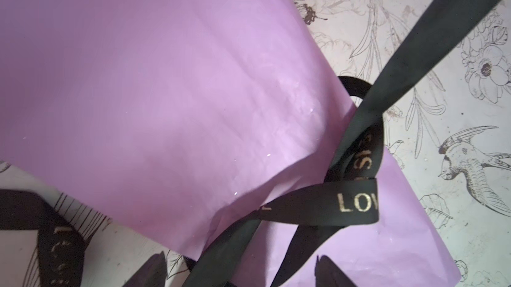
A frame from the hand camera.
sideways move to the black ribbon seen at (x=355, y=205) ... right by 6.6 centimeters
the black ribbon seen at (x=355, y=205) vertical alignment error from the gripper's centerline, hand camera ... up by 1.0 centimeters
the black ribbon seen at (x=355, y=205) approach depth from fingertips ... 2.8 centimeters
